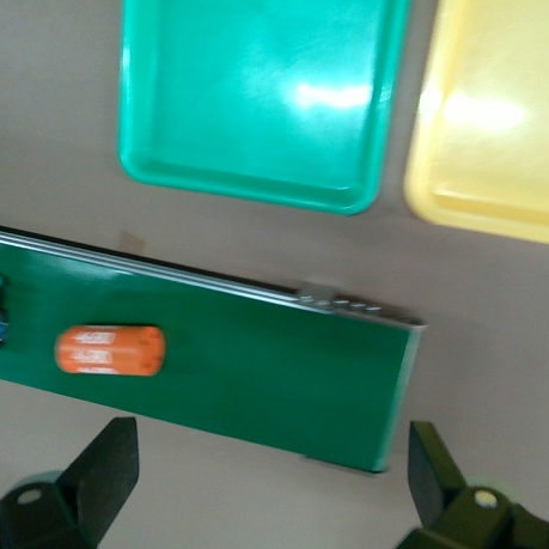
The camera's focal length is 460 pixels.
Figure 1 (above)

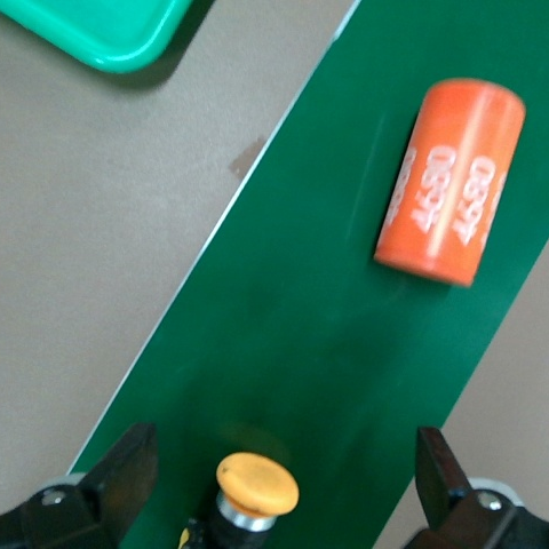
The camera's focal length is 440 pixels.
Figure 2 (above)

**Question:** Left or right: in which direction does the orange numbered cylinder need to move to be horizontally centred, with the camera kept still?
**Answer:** left

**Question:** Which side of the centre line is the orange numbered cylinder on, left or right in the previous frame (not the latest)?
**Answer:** left

